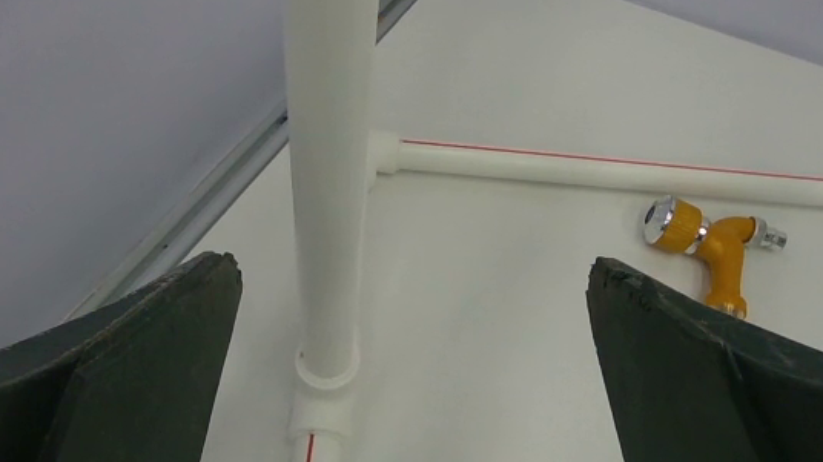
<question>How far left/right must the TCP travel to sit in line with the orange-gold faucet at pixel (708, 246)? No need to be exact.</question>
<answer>21 centimeters to the right</answer>
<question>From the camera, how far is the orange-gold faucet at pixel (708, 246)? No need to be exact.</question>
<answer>42 centimeters</answer>
